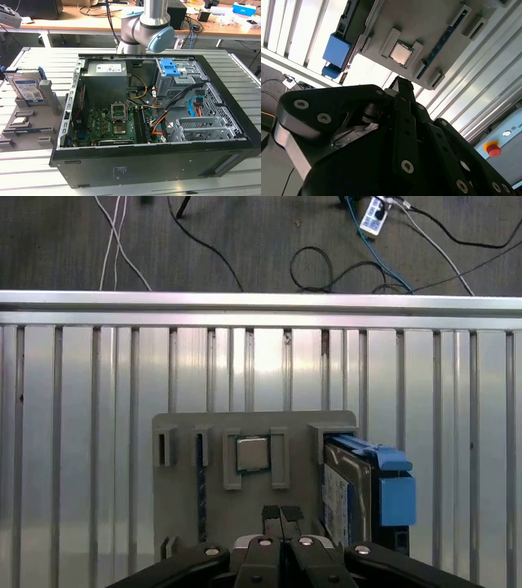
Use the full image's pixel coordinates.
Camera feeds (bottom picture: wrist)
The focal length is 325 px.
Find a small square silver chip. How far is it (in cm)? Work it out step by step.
Location: (252, 453)
Opposite edges: (252, 436), (252, 471)
Size in pixels = 471 − 436 = 35 px
Actual size ≈ 3.4 cm
Distance = focal length × actual size ÷ size in pixels = 325 × 3.4 ÷ 35 = 31.6 cm
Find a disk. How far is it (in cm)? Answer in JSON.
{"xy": [342, 494], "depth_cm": 23.6}
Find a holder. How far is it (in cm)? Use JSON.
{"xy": [188, 523], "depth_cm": 32.5}
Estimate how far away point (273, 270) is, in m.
1.194
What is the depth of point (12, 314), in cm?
33.5
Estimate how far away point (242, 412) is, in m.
0.330
